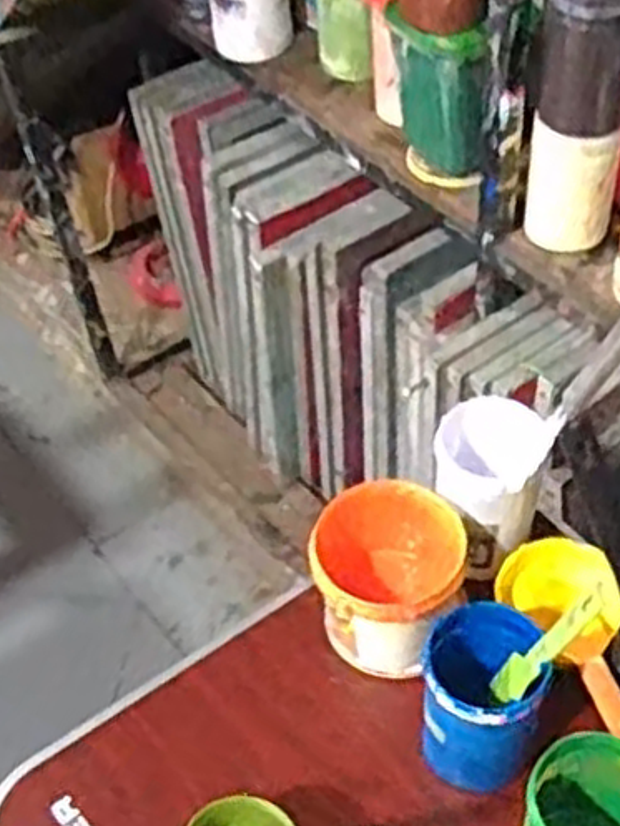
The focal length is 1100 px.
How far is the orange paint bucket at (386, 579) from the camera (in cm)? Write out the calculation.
Opposite edges: (386, 478), (386, 680)
Physical span ≈ 17.5 cm
Apparent span = 680 − 478 = 202 px
Distance from the camera = focal length × physical span / apparent span = 1100 × 17.5 / 202 = 95.3 cm
